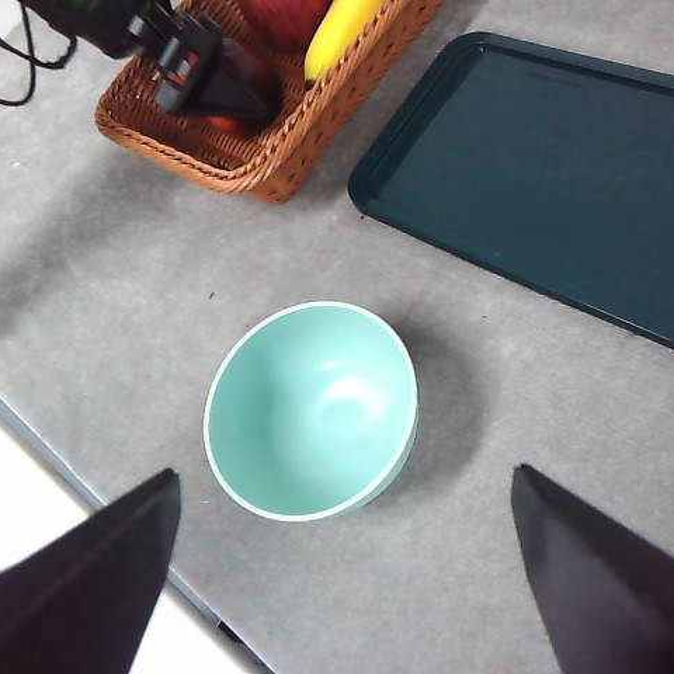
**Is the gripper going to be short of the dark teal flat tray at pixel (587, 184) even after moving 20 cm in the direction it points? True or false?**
true

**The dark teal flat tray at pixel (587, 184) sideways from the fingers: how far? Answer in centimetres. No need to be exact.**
right 15 cm

